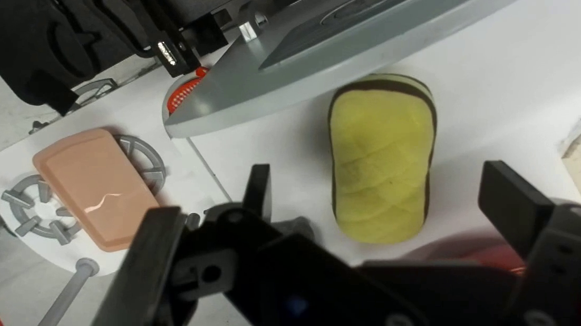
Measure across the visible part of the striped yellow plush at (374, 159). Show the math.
Actual span ≈ 4.6 cm
Edge pixels: (332, 159), (432, 159)
Span in the image = 432 − 332 = 100 px
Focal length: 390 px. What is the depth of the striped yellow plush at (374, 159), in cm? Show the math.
Distance = focal length × actual span ÷ span in the image = 390 × 4.6 ÷ 100 = 17.9 cm
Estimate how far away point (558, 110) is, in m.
0.213
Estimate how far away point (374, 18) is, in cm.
18.1
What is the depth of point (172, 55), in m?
0.285
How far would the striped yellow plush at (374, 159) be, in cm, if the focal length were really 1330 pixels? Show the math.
Distance = focal length × actual span ÷ span in the image = 1330 × 4.6 ÷ 100 = 61.2 cm
